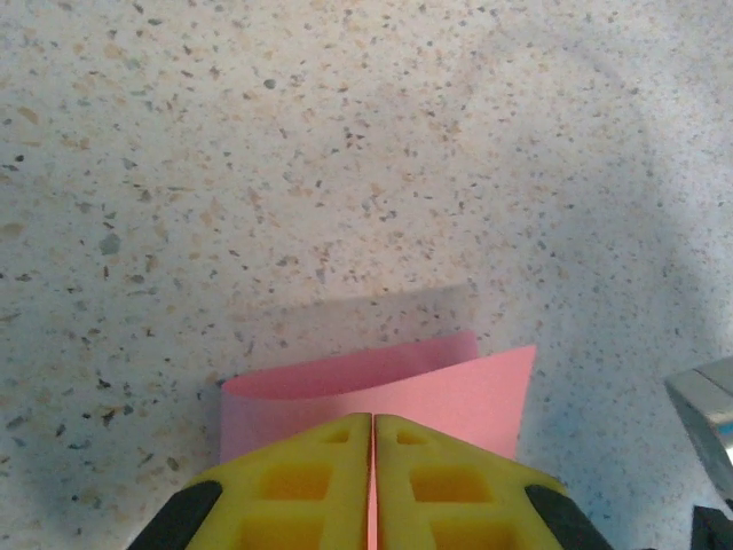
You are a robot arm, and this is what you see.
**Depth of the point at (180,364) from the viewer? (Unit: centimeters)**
11.0 cm.

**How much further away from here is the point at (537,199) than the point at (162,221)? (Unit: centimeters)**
7.4 cm.

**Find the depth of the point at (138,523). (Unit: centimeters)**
10.2 cm.

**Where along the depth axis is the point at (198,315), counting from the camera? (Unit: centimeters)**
11.3 cm.

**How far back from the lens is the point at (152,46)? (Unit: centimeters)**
11.3 cm.

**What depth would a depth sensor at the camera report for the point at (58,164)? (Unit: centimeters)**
10.0 cm.

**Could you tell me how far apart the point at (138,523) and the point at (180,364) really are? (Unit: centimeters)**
3.7 cm.

